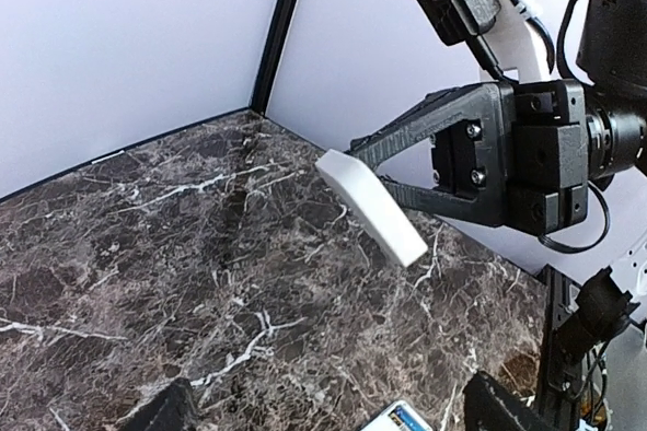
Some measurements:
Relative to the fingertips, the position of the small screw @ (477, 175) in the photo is higher.
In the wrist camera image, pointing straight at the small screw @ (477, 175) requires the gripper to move up.
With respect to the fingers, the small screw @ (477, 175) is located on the right.
